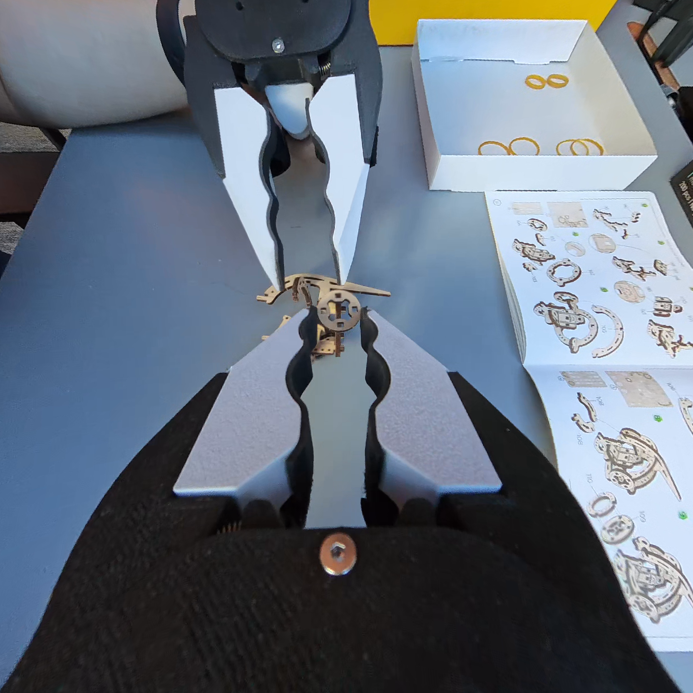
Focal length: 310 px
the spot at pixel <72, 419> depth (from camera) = 0.195 m
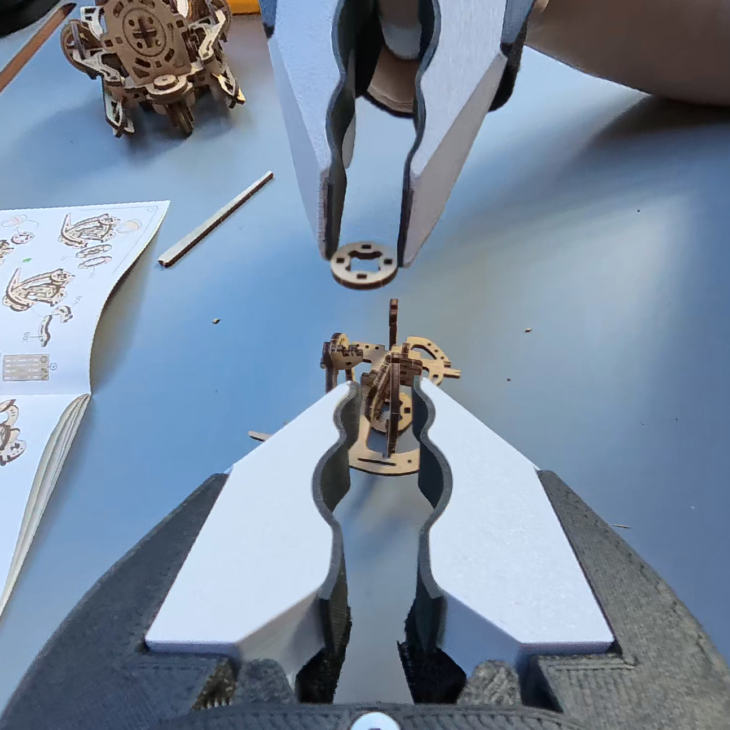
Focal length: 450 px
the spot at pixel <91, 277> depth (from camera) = 0.264 m
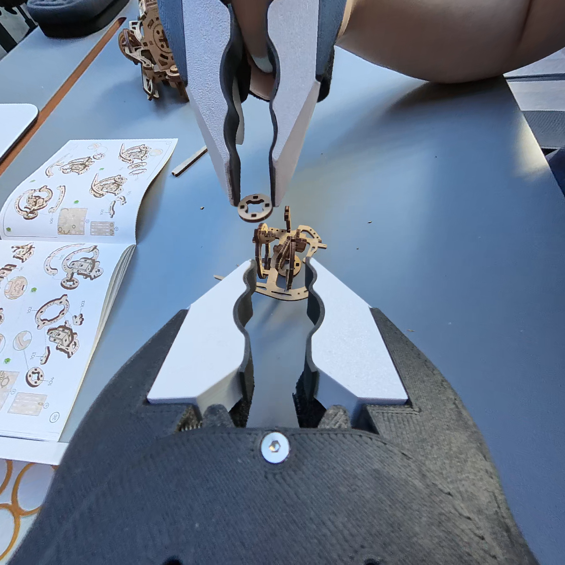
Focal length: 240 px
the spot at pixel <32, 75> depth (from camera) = 0.372 m
